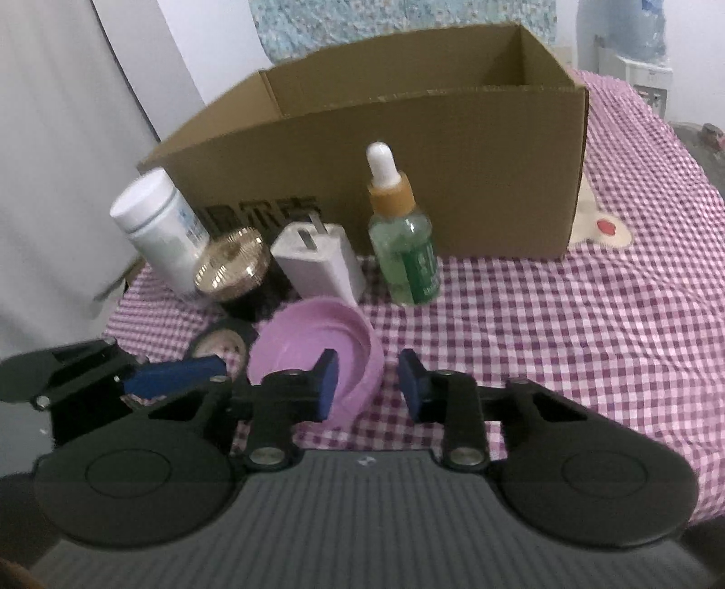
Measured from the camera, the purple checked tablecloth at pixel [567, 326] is 16.4 cm away.
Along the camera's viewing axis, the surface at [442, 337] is 18.3 cm out.
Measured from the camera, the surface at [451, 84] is 31.3 cm away.
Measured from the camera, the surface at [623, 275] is 16.9 cm away.
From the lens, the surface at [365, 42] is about 30.2 cm away.
